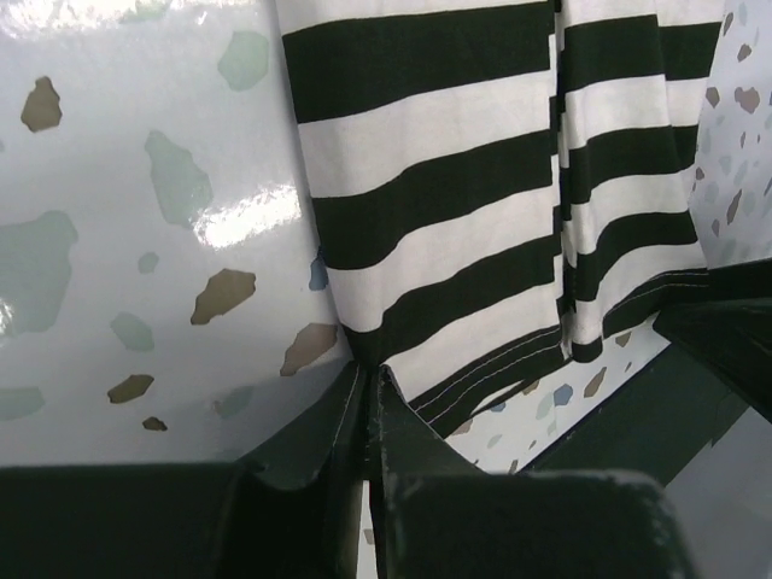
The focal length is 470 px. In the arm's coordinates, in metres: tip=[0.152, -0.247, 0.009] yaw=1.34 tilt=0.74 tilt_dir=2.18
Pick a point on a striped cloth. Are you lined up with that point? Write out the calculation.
Striped cloth: pixel (497, 145)
Going straight down, the gripper lands at: (362, 366)
Gap right in the image ≈ 0.046 m
Gap up in the image ≈ 0.067 m
Image right, in the arm's axes = (cos(yaw), sin(yaw)) = (cos(1.34), sin(1.34)) = (0.229, 0.973)
Image up, in the arm's axes = (-sin(yaw), cos(yaw)) = (-0.973, 0.229)
Move = gap right × image right + gap up × image up = 0.046 × (0.229, 0.973) + 0.067 × (-0.973, 0.229) = (-0.055, 0.060) m
Goal = tip + move = (0.152, -0.247) + (-0.055, 0.060) = (0.097, -0.187) m
Length of the move = √((-0.055)² + 0.060²) = 0.081 m
Lined up (within 0.02 m)? 0.081 ≥ 0.02, so no
